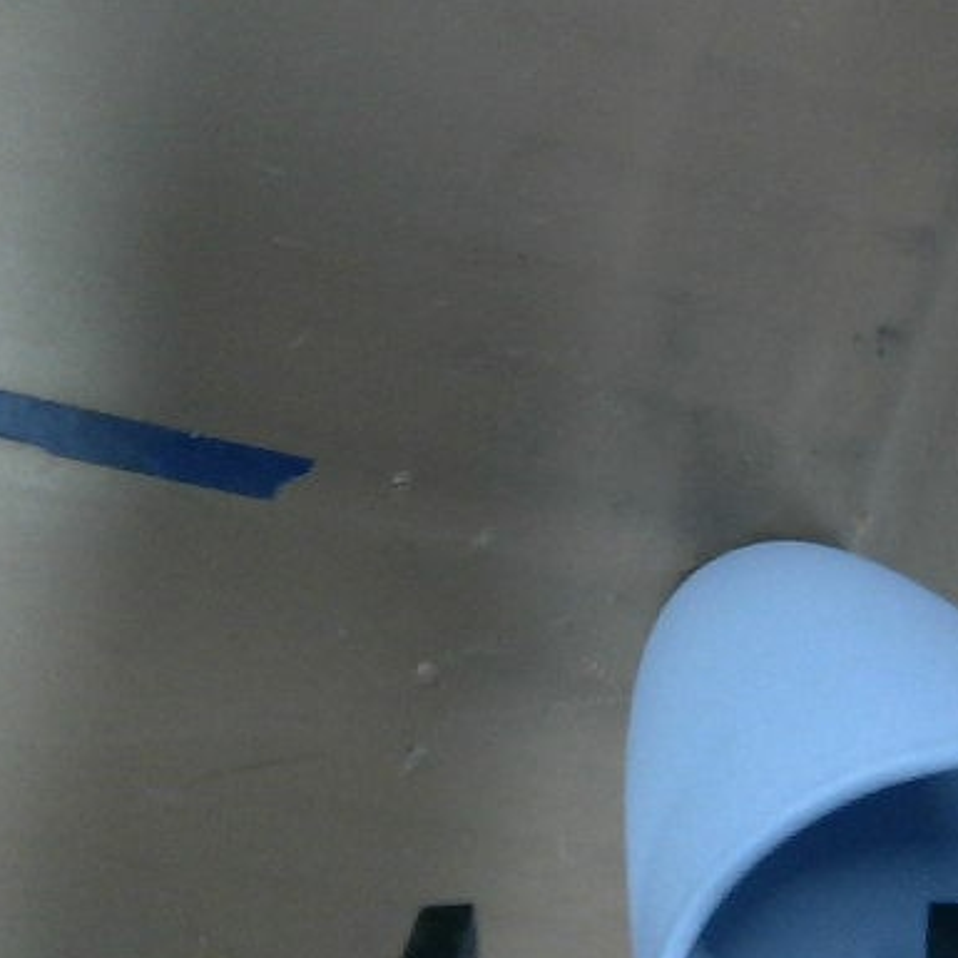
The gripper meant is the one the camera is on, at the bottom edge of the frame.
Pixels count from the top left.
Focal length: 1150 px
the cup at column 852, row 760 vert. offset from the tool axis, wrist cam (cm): 3.6 up
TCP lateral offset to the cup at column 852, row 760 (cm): 1.3 right
